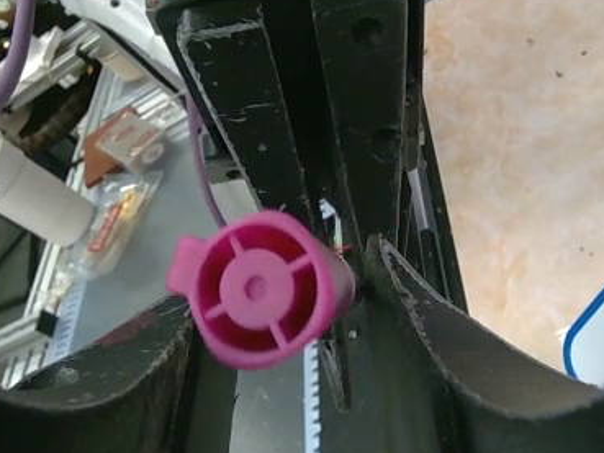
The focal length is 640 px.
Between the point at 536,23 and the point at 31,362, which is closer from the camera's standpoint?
the point at 536,23

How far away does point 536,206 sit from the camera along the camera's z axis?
490 millimetres

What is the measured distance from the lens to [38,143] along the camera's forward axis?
1575 millimetres

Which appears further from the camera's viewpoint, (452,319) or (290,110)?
(290,110)

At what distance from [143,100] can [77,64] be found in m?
0.38

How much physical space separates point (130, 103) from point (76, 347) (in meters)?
0.43

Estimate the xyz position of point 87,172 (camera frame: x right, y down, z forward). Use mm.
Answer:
(-316, -81, 952)

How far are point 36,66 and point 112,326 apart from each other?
31.12 inches

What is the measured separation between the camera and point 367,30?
0.487ft

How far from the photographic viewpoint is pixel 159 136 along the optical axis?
863 mm

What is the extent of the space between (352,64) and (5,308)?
266.5 cm

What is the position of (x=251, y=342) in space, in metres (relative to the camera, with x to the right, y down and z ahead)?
(-0.007, 0.017, 0.097)

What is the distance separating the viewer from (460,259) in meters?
0.51

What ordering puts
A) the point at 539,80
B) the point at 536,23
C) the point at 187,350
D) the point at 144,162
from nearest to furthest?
1. the point at 187,350
2. the point at 539,80
3. the point at 536,23
4. the point at 144,162

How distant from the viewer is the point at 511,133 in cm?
54.0

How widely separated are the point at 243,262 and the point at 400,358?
26mm

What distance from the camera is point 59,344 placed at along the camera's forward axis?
786mm

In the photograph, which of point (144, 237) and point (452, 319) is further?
point (144, 237)

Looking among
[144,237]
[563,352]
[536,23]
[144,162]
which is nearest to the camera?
[563,352]

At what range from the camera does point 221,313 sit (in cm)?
9.3

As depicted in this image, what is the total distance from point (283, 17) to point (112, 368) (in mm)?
100

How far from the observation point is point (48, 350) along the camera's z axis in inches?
31.21

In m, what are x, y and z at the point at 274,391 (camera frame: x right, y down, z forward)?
(-0.023, 0.138, 0.556)
